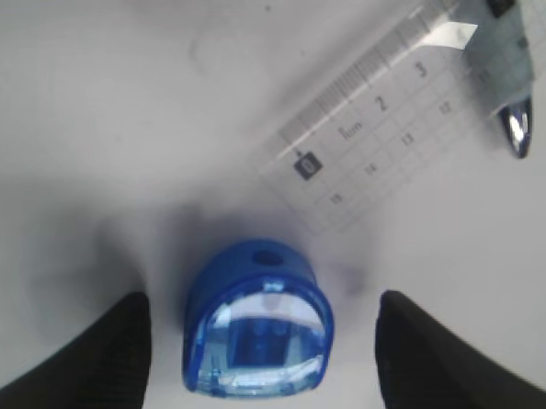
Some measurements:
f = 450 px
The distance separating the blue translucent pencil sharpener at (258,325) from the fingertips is 0.6 inches.
